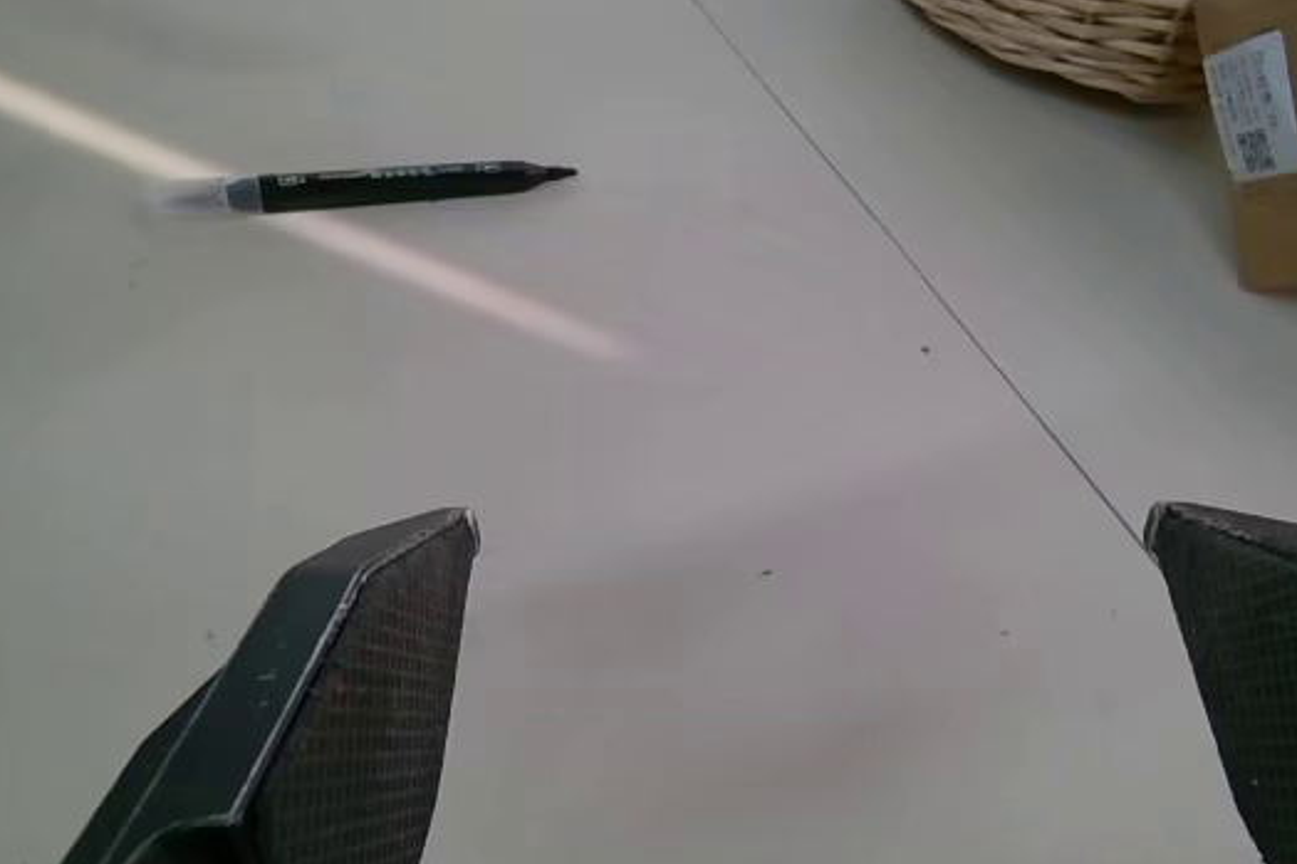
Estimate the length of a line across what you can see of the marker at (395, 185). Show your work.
Physical size ≈ 13.6 cm
Edges: (162, 199), (569, 176)
Size in the image = √((569 − 162)² + (199 − 176)²) = 408 px
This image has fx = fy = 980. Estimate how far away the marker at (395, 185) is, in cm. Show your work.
Distance from the camera = focal length × physical size ÷ size in the image = 980 × 13.6 ÷ 408 = 32.7 cm
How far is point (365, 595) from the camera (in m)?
0.07
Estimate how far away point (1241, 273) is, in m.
0.39
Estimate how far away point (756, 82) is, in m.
0.42
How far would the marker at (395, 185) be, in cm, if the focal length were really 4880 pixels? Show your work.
Distance from the camera = focal length × physical size ÷ size in the image = 4880 × 13.6 ÷ 408 = 162.7 cm
